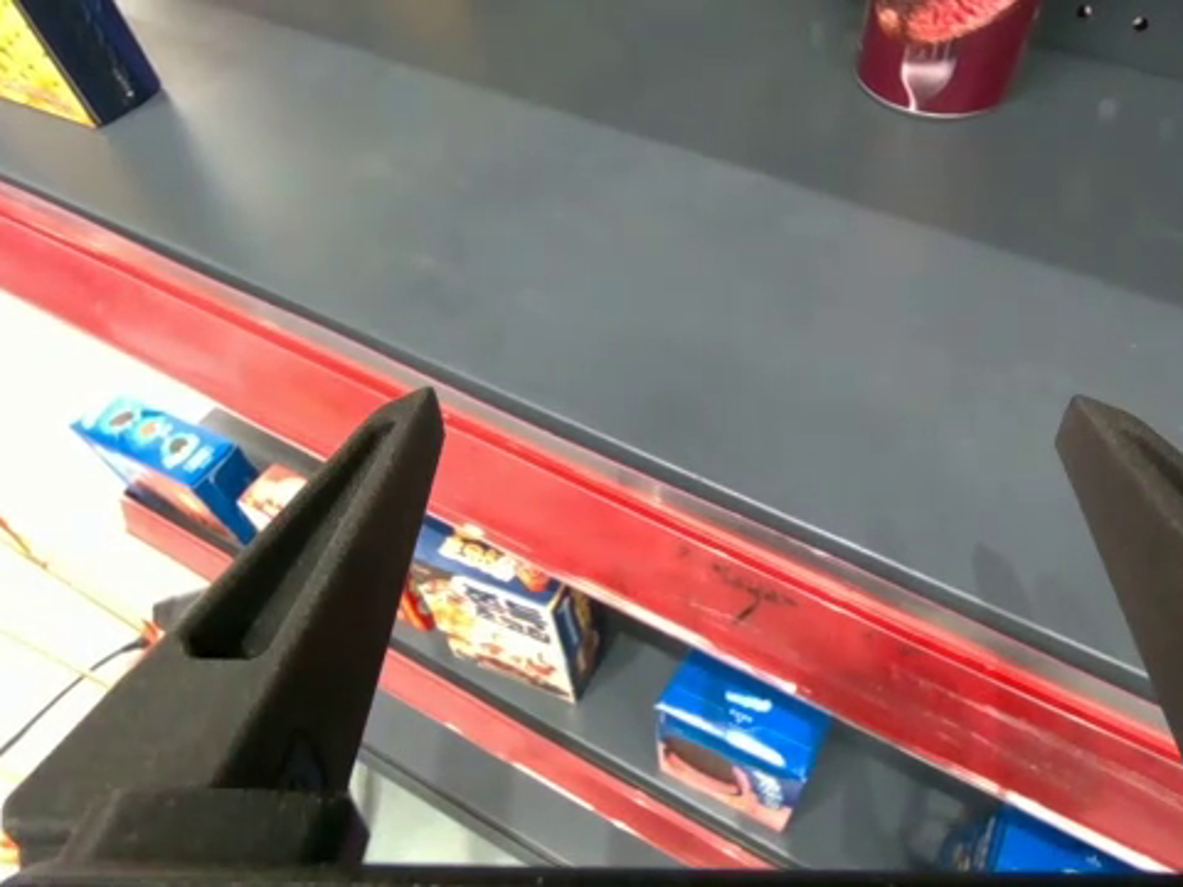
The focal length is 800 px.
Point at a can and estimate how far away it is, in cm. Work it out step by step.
Position in the image: (940, 45)
Edges: (861, 59), (1019, 59)
Apparent size = 1019 - 861 = 158 px
Actual size ≈ 6.8 cm
Depth = focal length * actual size / apparent size = 800 * 6.8 / 158 = 34.4 cm
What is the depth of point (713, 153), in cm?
34.1
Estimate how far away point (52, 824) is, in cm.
6.0
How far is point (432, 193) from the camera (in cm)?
32.2
